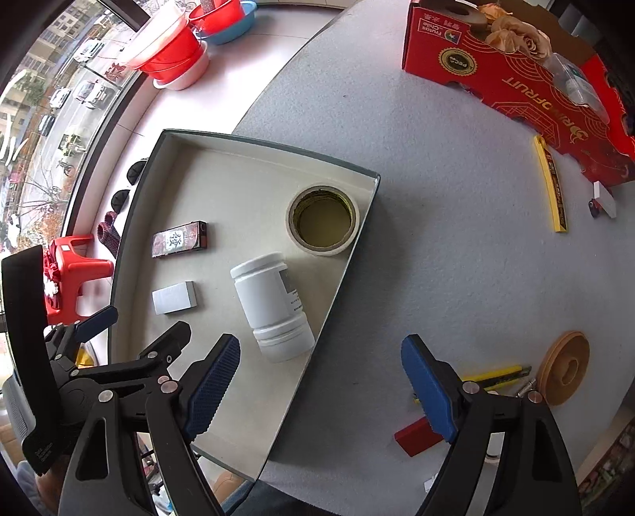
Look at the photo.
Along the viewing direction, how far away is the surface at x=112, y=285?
0.179 m
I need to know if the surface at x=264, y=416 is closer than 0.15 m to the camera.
no
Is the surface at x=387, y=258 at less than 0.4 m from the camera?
yes
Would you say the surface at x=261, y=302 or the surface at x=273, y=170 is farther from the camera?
the surface at x=273, y=170
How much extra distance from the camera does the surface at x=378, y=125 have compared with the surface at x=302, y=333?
0.026 m
